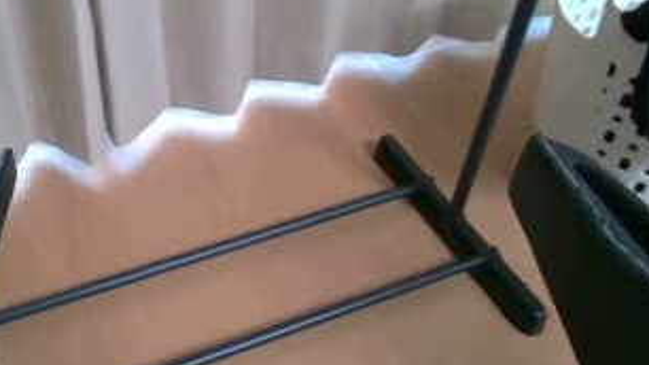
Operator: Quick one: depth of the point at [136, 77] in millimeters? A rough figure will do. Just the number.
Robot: 1111
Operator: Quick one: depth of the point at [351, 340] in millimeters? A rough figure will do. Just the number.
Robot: 966
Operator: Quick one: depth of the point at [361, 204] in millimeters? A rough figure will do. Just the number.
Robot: 1134
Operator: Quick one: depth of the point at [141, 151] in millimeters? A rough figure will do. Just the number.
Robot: 1198
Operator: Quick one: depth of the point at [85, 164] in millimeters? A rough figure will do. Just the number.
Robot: 1154
